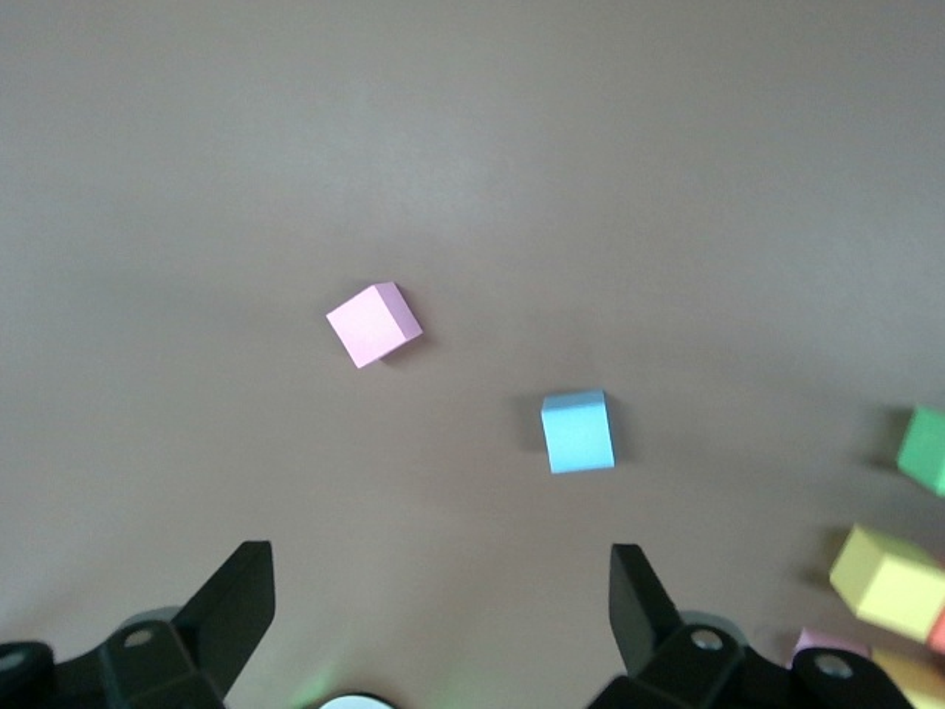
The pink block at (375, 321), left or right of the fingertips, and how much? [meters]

left by 0.089 m

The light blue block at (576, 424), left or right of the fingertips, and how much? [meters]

right by 0.103 m

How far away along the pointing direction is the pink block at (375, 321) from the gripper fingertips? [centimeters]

40.3 cm

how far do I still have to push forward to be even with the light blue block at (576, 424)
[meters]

0.371 m

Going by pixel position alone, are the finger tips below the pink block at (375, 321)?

yes

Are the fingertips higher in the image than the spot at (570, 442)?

no

